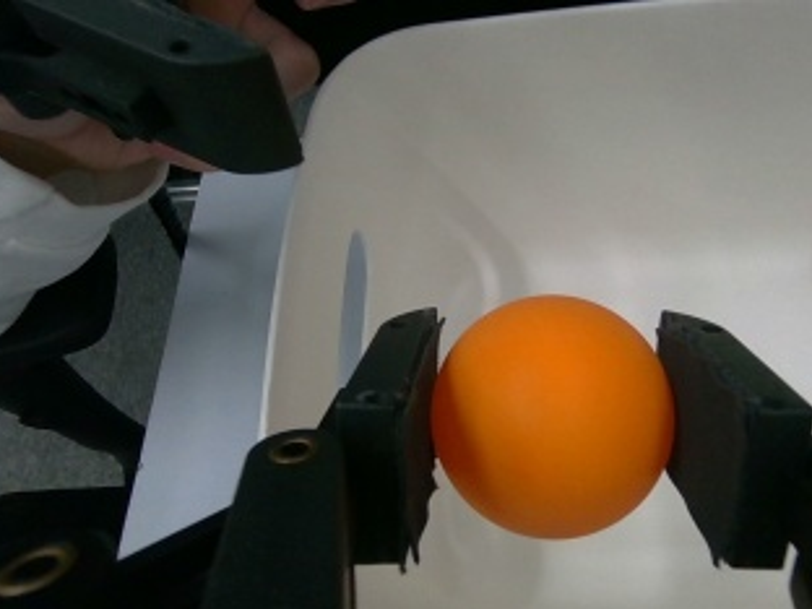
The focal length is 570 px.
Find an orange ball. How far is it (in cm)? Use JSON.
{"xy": [550, 404], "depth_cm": 7.5}
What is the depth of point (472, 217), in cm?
27.2
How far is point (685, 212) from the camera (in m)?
0.28
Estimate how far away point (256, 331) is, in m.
0.31
